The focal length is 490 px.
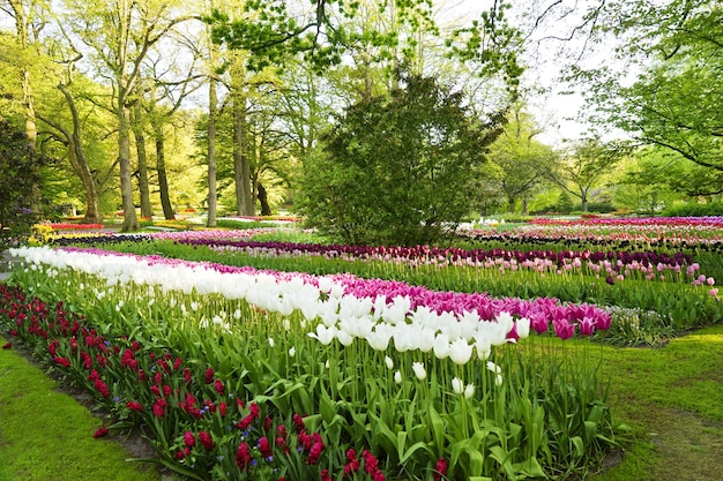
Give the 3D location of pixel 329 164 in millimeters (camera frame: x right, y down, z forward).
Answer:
(-913, -2192, 14016)

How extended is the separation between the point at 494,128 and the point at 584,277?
16.3 ft

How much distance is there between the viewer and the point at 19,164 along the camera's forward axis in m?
10.4

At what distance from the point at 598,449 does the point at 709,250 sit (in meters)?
8.44

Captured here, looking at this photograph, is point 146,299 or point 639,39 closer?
point 146,299

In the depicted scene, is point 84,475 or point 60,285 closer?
point 84,475

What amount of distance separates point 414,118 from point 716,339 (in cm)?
773

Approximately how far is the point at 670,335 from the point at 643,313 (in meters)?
0.35

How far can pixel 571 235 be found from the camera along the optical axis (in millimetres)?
14891

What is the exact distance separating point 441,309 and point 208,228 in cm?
2192

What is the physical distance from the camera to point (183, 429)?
125 inches

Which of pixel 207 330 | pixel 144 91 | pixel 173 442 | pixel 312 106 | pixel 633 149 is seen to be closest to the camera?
pixel 173 442

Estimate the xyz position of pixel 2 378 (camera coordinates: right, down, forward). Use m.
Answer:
(-3.53, 1.37, 4.80)

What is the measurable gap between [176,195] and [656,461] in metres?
50.9

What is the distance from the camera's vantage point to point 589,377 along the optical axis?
299 cm

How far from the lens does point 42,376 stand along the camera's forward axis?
4.90 m

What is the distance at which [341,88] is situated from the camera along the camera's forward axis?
98.6 feet

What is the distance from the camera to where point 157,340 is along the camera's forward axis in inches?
170

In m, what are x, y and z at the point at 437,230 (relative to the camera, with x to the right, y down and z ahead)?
(1.82, -0.25, 11.71)

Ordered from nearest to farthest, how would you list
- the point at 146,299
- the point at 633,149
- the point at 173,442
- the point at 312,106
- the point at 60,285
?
1. the point at 173,442
2. the point at 146,299
3. the point at 60,285
4. the point at 633,149
5. the point at 312,106

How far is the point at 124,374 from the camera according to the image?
3.87 meters

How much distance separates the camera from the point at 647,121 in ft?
44.4

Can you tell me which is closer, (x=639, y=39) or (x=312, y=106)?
(x=639, y=39)
